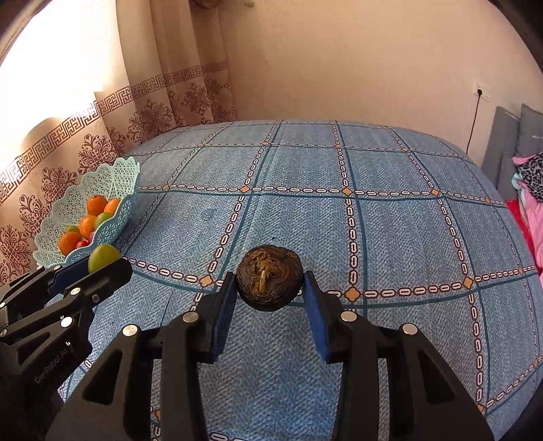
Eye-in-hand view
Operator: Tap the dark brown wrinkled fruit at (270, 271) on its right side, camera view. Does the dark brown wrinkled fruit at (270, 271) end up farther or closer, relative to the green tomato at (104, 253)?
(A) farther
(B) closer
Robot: (B)
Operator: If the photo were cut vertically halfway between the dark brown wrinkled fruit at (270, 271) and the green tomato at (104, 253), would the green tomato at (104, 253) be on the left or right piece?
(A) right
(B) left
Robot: (B)
